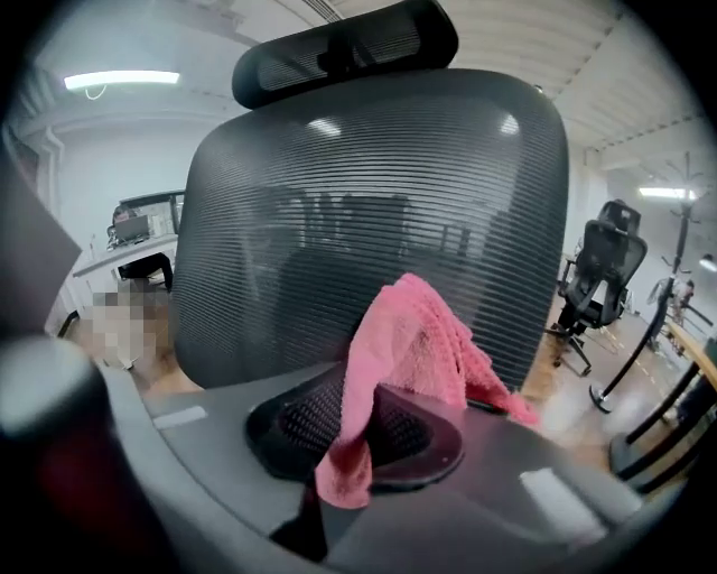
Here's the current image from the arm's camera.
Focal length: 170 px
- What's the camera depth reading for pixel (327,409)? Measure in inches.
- Roughly 2.9 in from the viewpoint.
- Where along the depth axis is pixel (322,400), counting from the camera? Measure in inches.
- I'd say 2.8 in.
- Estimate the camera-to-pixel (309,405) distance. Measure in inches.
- The camera is 2.5 in from pixel (309,405).
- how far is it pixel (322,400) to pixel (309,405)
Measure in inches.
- That's roughly 0.3 in.
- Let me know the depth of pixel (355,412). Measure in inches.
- Somewhere near 3.0 in.
